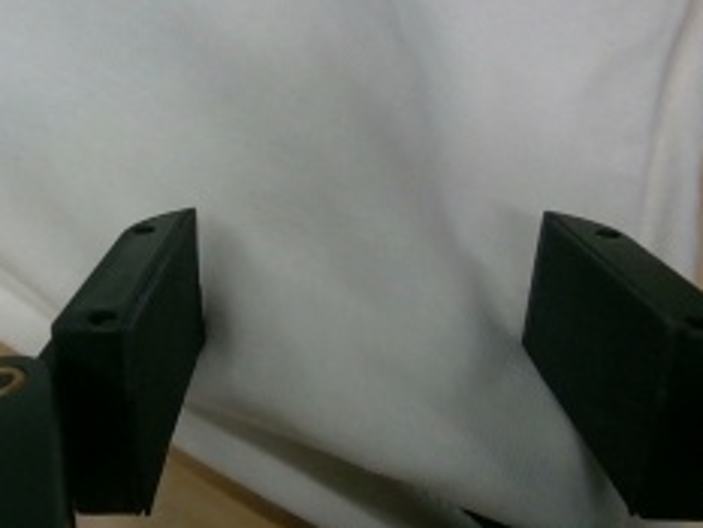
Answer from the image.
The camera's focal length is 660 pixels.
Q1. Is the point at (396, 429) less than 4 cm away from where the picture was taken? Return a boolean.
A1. False

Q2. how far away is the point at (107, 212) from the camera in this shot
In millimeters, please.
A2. It's 101 mm away.

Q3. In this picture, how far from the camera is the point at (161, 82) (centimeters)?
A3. Roughly 12.7 cm.

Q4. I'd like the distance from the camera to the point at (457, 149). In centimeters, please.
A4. Looks like 10.8 cm.

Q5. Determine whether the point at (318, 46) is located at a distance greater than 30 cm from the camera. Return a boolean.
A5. False

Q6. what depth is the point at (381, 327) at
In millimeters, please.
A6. About 94 mm from the camera.

